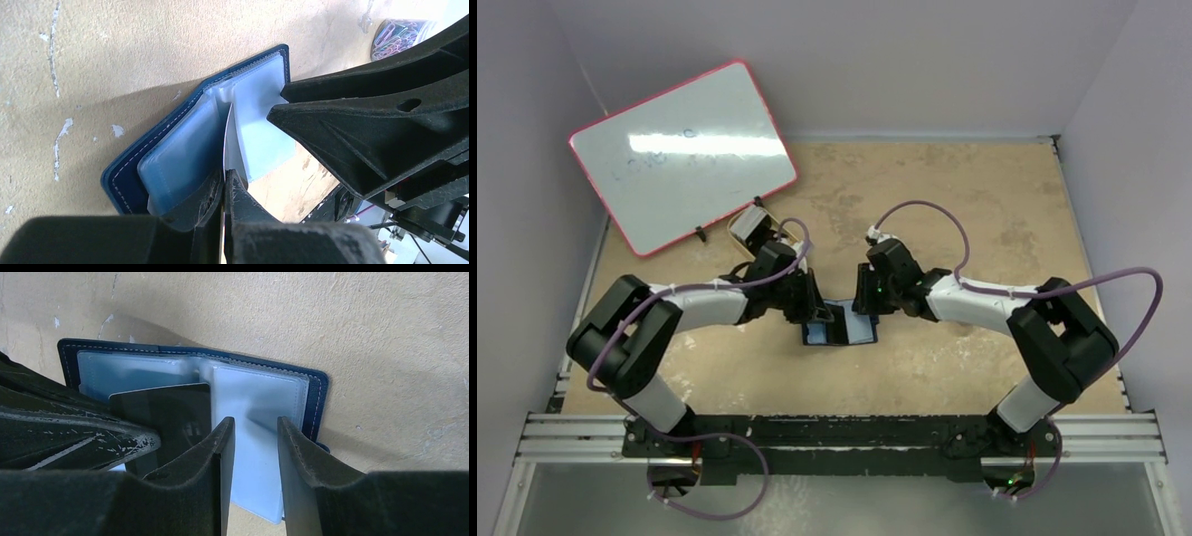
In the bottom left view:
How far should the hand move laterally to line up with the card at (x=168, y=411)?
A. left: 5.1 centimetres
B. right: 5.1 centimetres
A. left: 5.1 centimetres
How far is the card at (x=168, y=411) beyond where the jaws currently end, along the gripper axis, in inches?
0.4 inches
